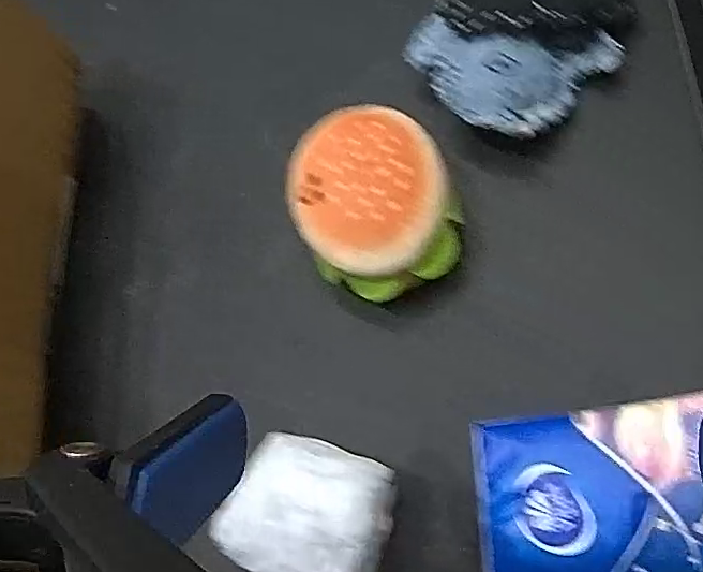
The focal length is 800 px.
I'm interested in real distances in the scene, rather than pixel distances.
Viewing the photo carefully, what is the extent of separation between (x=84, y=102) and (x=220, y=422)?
24.2cm

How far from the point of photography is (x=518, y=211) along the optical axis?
25.2 cm

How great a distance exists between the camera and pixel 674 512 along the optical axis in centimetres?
19.1

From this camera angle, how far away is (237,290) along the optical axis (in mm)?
272

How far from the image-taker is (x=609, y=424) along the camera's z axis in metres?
0.203

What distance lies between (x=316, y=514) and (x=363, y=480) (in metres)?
0.016

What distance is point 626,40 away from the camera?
261 millimetres

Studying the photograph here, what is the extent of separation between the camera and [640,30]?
0.857 feet

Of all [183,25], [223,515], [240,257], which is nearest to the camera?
[223,515]

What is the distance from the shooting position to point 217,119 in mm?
300

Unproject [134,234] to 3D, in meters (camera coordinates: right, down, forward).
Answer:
(-0.082, -0.018, 0.293)

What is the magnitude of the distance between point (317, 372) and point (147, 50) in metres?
0.163

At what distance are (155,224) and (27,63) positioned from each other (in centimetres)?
7.6

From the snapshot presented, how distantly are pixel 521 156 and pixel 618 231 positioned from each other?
42 millimetres

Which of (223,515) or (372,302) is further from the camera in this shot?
(372,302)

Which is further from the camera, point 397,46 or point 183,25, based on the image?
point 183,25

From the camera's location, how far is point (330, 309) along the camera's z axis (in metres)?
0.259

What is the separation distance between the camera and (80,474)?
0.090m

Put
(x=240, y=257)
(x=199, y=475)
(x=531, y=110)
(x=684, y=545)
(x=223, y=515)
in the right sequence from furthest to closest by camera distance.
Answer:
(x=240, y=257), (x=531, y=110), (x=223, y=515), (x=684, y=545), (x=199, y=475)

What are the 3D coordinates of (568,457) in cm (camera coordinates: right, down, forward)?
(5.6, 4.6, 20.3)

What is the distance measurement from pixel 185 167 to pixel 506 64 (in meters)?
0.125

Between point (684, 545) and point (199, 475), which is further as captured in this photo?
point (684, 545)

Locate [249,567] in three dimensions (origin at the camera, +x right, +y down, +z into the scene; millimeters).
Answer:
(-31, 79, 216)
